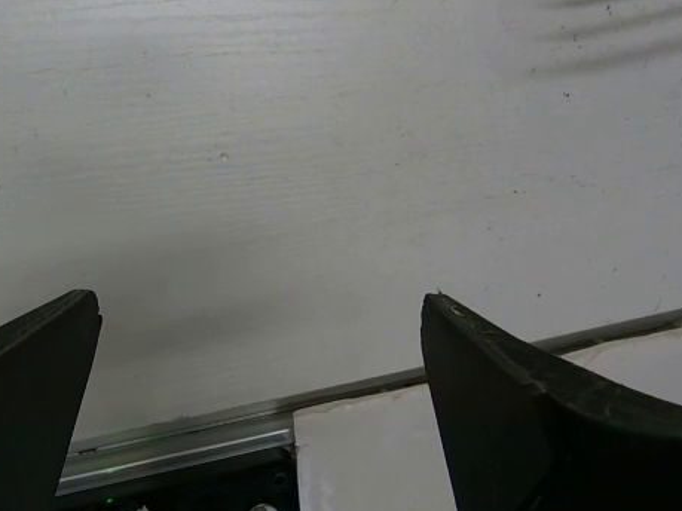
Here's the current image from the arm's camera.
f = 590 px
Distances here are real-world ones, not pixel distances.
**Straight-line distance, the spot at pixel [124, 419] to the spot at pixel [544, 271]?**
Roughly 24.3 centimeters in a straight line.

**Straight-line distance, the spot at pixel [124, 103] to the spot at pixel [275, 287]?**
Roughly 11.3 centimeters in a straight line.

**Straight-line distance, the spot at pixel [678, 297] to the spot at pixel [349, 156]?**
Roughly 24.1 centimeters in a straight line.

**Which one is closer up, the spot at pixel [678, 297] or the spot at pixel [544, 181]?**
The nearer one is the spot at pixel [544, 181].

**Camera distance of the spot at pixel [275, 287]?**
Maybe 29.2 centimeters.

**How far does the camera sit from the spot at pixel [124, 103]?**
Its depth is about 24.1 centimeters.

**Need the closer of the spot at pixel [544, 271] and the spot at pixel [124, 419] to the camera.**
Going with the spot at pixel [124, 419].

